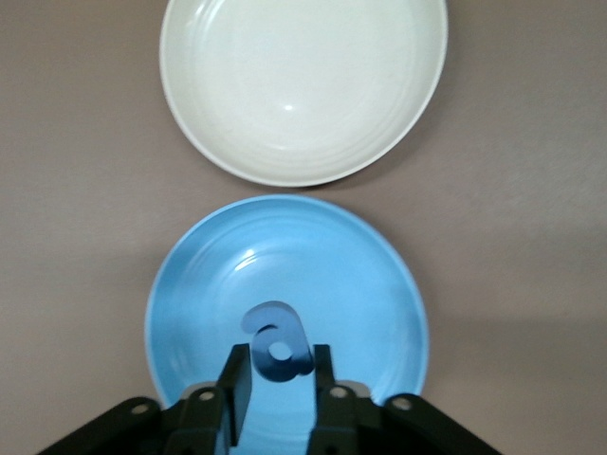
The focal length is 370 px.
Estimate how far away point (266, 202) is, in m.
0.258
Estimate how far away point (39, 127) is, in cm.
31.4
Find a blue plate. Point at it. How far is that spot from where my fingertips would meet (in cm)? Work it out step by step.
Where the fingertips would meet: at (281, 362), depth ≈ 16.4 cm
Blue plate: at (294, 260), depth ≈ 26.9 cm
Ahead = object depth - fingertip depth = 26.9 - 16.4 = 10.5 cm
Right of the fingertips ≈ 0.3 cm
Down from the fingertips ≈ -3.7 cm
Total distance = √(ahead² + right² + down²) = √(10.5² + 0.3² + (-3.7)²) = 11.1 cm
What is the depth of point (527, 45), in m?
0.245
